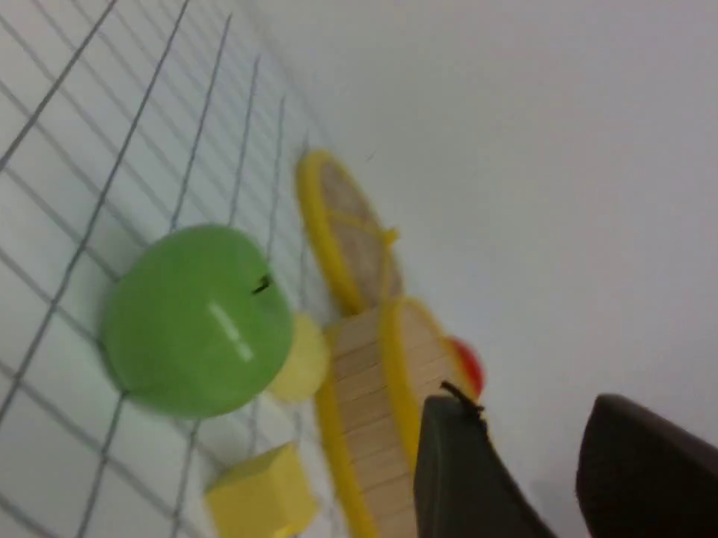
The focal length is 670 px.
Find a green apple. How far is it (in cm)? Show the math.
Location: (198, 320)
Edges: (151, 247), (235, 409)
Apparent size = √((235 - 151)² + (409 - 247)²) = 182 px
Actual size ≈ 7.5 cm
Distance = focal length · actual size / apparent size = 670 · 7.5 / 182 = 27.6 cm
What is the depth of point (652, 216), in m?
0.815
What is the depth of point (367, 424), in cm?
43.5
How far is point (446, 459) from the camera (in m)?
0.096
